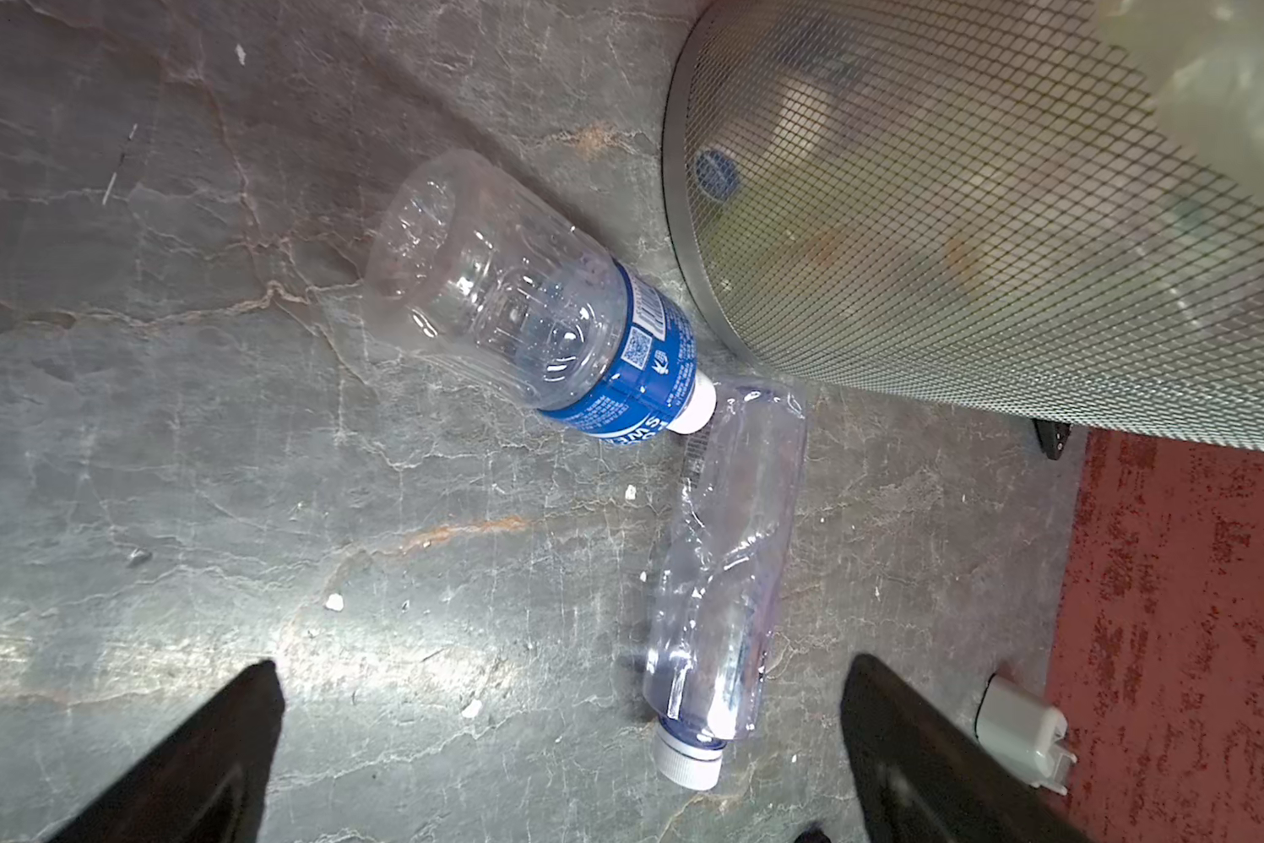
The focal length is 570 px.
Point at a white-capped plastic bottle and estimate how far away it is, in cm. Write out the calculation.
Location: (716, 586)
Opposite edges: (659, 571), (777, 594)
Size in pixels = √((777 - 659)² + (594 - 571)²) = 120 px
True size ≈ 5.6 cm
Distance = focal length × true size / size in pixels = 570 × 5.6 / 120 = 26.6 cm
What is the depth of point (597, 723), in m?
0.28
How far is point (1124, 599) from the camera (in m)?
0.63
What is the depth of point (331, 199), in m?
0.20
